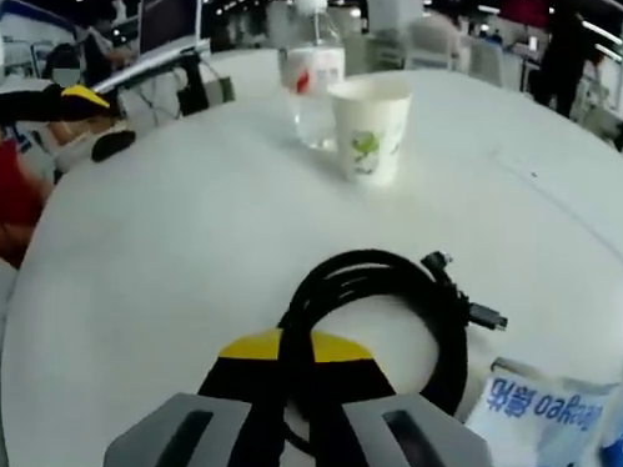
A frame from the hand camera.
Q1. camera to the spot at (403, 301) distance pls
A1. 14.3 cm

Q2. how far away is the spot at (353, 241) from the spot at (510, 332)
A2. 12.3 cm

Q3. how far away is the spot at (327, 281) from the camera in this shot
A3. 15.0 cm

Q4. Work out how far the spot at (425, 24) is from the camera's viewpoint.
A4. 177.8 cm

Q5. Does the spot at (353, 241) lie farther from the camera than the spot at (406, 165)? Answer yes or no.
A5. No

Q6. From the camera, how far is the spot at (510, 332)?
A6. 11.6 cm

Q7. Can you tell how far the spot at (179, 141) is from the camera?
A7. 35.4 cm

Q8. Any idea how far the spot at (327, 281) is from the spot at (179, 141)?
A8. 33.9 cm

